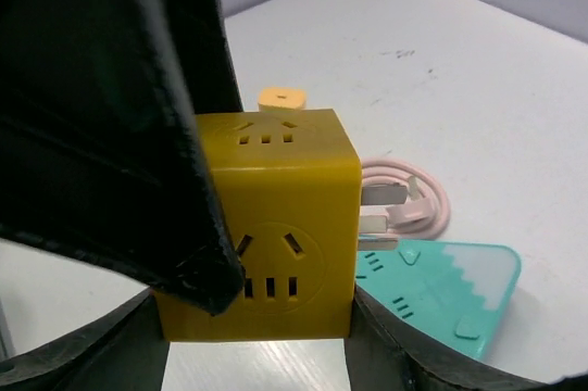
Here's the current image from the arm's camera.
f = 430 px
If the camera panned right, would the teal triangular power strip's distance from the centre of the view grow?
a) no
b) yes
a
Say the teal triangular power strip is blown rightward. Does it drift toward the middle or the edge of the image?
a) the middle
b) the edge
b
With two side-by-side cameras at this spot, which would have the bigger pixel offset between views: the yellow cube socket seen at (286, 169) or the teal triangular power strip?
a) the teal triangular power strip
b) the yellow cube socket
b
